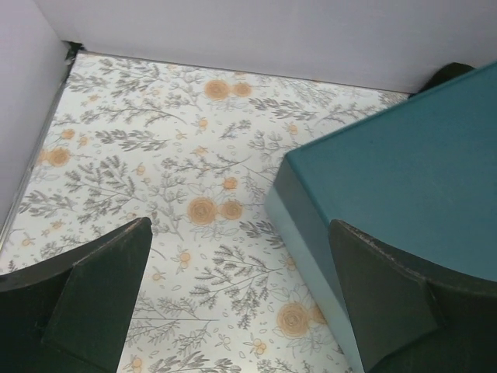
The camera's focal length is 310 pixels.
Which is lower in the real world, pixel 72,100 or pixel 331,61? pixel 72,100
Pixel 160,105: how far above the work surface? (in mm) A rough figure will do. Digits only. 0
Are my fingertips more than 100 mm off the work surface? Yes.
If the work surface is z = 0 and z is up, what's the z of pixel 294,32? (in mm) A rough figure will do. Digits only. 74
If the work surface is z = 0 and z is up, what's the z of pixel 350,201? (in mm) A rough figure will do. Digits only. 159
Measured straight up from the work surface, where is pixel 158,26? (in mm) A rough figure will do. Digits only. 55
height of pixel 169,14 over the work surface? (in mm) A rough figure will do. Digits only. 78
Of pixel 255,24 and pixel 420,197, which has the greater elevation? pixel 420,197
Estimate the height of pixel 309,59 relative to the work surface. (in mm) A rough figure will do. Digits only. 29
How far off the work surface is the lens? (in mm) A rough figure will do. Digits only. 404
